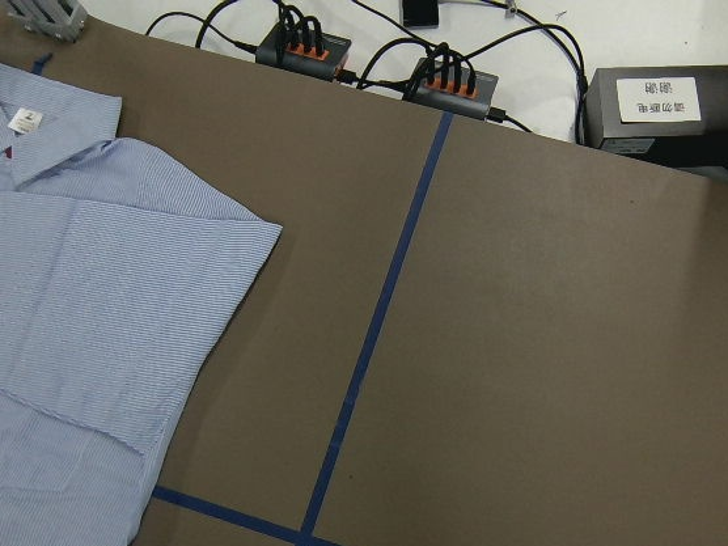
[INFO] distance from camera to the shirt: 54.2 centimetres.
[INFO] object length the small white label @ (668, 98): 8.0 centimetres.
